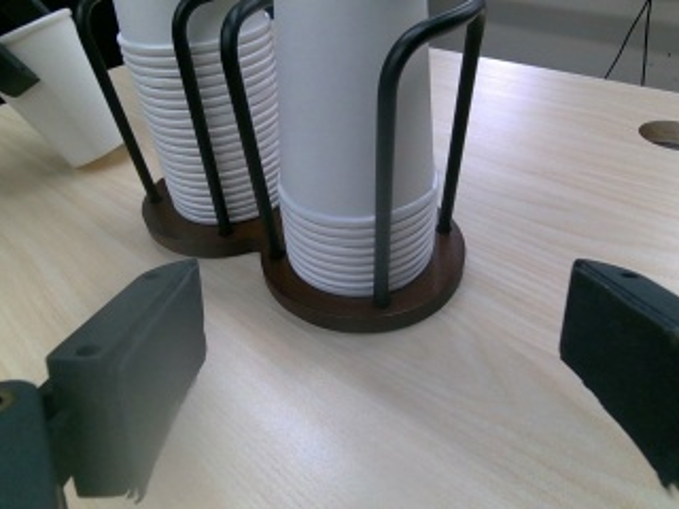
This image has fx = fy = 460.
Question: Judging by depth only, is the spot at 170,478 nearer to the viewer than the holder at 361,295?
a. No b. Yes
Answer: b. Yes

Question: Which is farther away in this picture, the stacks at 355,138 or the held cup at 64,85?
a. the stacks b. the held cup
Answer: b. the held cup

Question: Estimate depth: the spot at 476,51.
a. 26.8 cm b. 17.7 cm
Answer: b. 17.7 cm

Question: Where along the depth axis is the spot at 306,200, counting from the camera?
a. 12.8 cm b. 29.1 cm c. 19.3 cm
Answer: c. 19.3 cm

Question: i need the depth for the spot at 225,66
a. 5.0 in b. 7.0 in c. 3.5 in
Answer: b. 7.0 in

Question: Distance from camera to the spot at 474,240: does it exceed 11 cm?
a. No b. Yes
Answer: b. Yes

